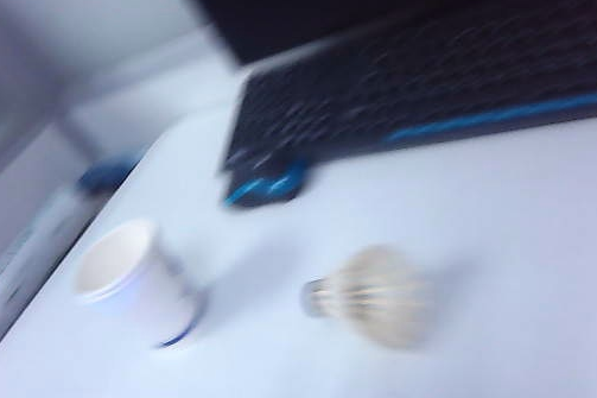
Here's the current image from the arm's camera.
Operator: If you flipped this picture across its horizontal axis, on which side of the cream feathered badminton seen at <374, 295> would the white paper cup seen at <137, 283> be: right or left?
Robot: Left.
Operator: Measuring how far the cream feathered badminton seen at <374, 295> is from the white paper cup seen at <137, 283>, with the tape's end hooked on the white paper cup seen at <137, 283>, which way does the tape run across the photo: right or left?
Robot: Right.
